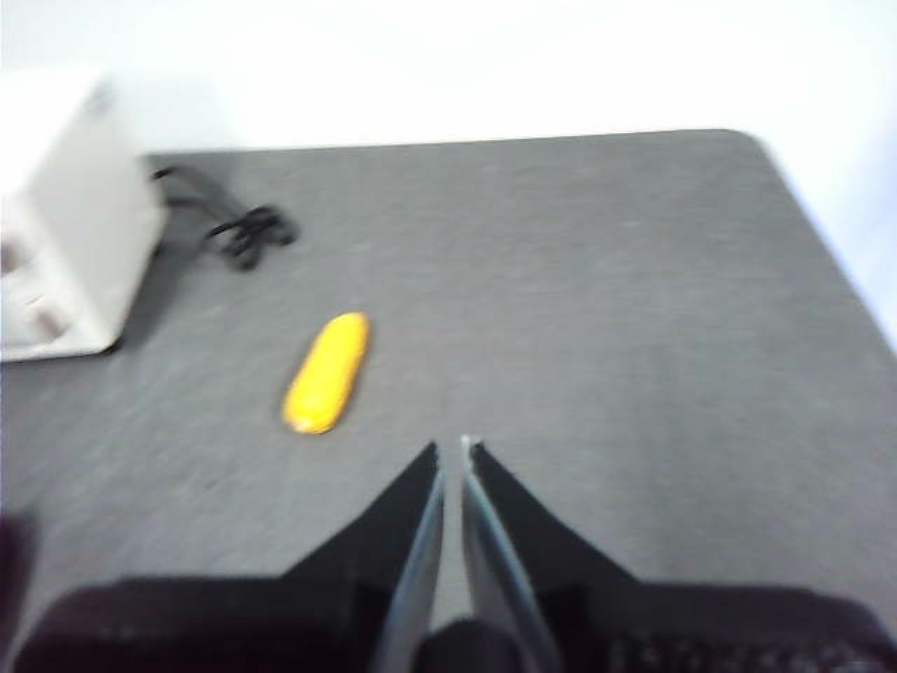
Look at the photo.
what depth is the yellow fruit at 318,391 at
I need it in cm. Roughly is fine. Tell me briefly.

The range from the camera to the yellow fruit at 318,391 is 54 centimetres.

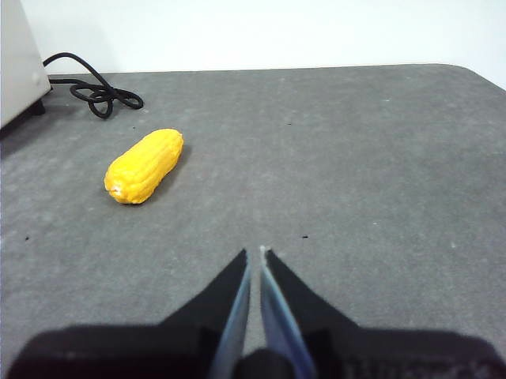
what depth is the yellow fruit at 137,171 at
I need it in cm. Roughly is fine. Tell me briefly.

The range from the camera to the yellow fruit at 137,171 is 34 centimetres.

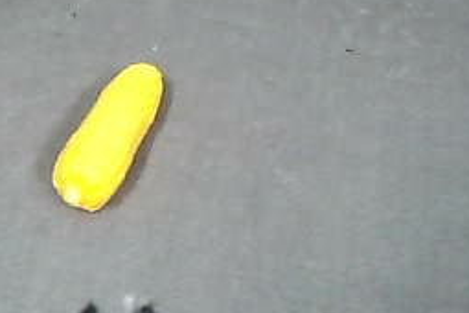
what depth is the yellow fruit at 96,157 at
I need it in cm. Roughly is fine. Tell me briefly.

The range from the camera to the yellow fruit at 96,157 is 54 centimetres.

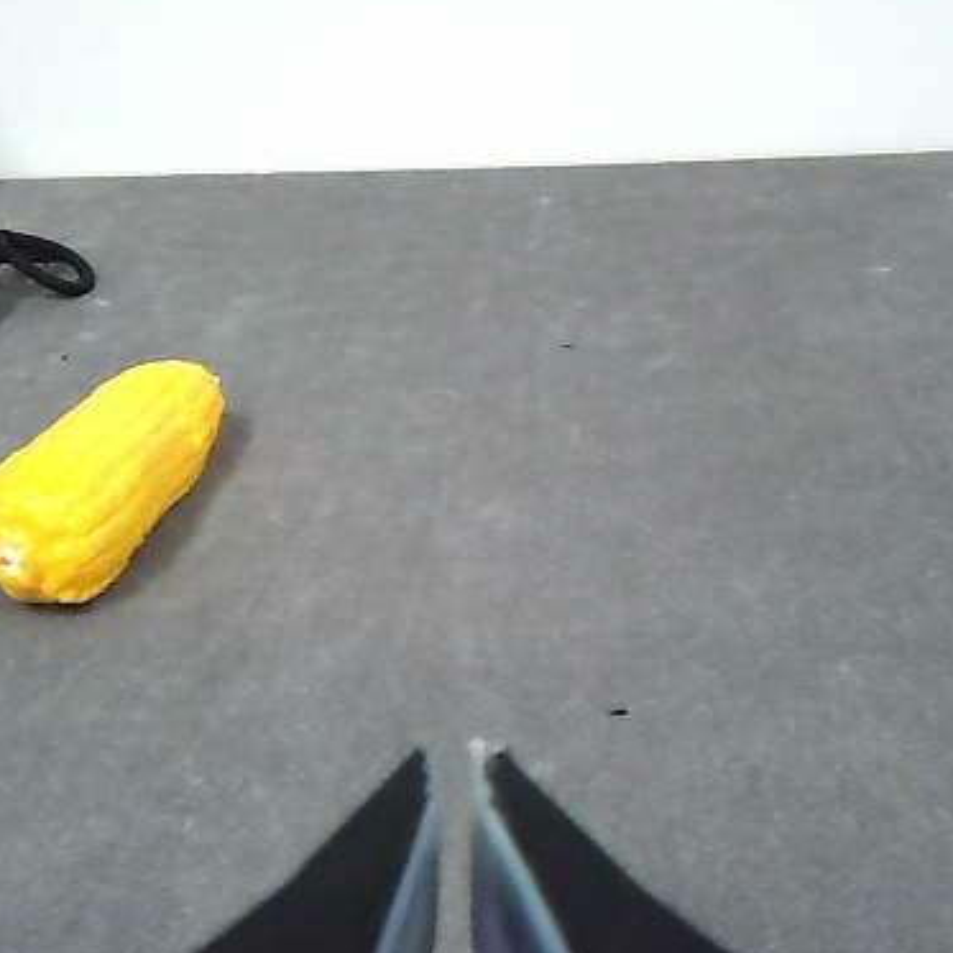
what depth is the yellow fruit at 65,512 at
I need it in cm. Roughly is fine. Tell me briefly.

The range from the camera to the yellow fruit at 65,512 is 34 centimetres.

